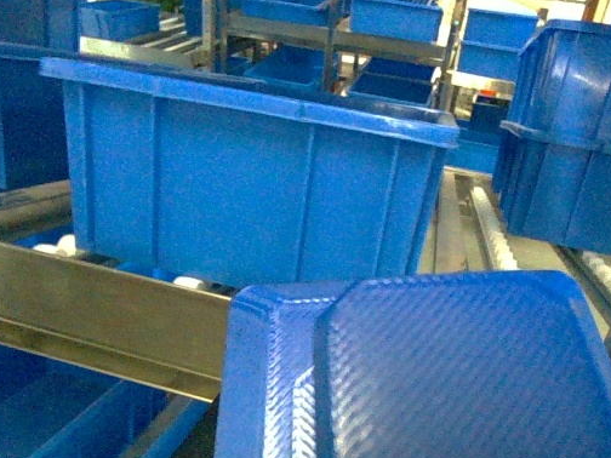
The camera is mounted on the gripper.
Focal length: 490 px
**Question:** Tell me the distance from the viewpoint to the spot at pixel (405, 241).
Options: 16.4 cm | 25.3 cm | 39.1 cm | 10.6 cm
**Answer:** 39.1 cm

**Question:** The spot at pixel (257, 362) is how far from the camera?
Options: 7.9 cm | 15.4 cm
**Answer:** 7.9 cm

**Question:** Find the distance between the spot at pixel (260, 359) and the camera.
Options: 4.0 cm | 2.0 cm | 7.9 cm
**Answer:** 7.9 cm

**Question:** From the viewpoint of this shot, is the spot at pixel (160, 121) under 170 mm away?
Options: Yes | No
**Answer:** No

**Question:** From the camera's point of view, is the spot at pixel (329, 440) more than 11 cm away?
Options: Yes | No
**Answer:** No

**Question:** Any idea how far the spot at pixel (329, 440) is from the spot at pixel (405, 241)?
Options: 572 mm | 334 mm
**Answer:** 334 mm

